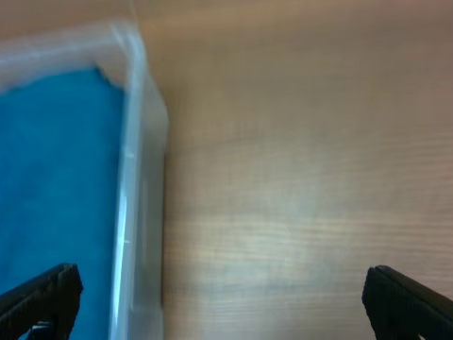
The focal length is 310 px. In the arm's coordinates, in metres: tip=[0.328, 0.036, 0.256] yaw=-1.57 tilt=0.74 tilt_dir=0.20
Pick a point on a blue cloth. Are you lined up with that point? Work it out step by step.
Blue cloth: pixel (20, 213)
Where the gripper would land if lowered vertically: (263, 267)
Gap right in the image ≈ -0.224 m
Gap up in the image ≈ 0.047 m
Image right, in the arm's axes = (cos(yaw), sin(yaw)) = (cos(-1.57), sin(-1.57)) = (0.001, -1.000)
Image up, in the arm's axes = (-sin(yaw), cos(yaw)) = (1.000, 0.001)
Move = gap right × image right + gap up × image up = -0.224 × (0.001, -1.000) + 0.047 × (1.000, 0.001) = (0.047, 0.224) m
Target = tip + move = (0.328, 0.036) + (0.047, 0.224) = (0.375, 0.260) m
Length of the move = √(0.047² + 0.224²) = 0.229 m
Lined up (within 0.02 m)? 0.229 ≥ 0.02, so no
